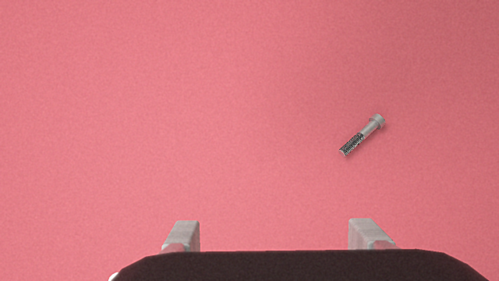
> Needed: the hand-frame displacement taking the fingertips to the bolt.
right: 0.081 meters; up: 0.029 meters; forward: 0.131 meters
> Say the move that gets the fingers lined up with the spot at (317,115).
right: 0.048 meters; up: 0.042 meters
> distance left right from fingers to the spot at (303,173)?
right: 0.034 meters
> In the gripper's camera frame: up or down to point at the spot at (406,76)?
up
> In the approach direction, what's the distance between the fingertips and the spot at (303,173)?
roughly 0.131 meters
